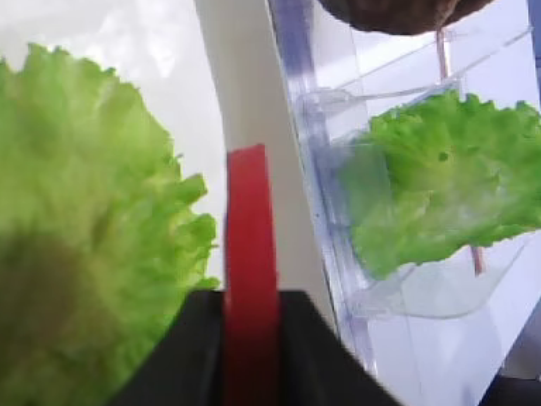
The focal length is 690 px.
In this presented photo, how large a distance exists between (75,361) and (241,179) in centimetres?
8.8

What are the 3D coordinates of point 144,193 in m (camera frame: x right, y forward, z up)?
(-0.037, 0.198, 0.003)

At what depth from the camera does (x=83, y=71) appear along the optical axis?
0.18 meters

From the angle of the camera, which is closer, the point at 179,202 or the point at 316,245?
the point at 179,202

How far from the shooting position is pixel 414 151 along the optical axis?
1.007 ft

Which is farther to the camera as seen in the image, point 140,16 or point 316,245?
point 316,245

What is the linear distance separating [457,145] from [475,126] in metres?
0.01

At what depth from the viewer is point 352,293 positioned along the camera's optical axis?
336mm

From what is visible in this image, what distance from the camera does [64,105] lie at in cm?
17.5

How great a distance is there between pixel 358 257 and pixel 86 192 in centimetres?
18.1

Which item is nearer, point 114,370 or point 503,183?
point 114,370

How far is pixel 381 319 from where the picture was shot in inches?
13.17

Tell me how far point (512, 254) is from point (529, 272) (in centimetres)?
22.2

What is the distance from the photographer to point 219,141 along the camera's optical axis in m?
0.26

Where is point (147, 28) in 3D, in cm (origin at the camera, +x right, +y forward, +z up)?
(-4.1, 22.7, 5.8)

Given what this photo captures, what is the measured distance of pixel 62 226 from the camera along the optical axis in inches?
7.01

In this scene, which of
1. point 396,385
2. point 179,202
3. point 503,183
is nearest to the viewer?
point 179,202

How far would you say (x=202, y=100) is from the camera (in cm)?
24.8

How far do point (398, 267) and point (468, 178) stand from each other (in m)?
0.06

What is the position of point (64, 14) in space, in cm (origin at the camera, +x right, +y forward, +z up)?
(-6.1, 20.0, 5.5)

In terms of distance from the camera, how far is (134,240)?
197 mm

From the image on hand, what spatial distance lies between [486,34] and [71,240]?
40.2 centimetres

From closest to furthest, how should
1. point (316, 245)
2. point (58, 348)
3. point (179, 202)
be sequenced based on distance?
point (58, 348) < point (179, 202) < point (316, 245)
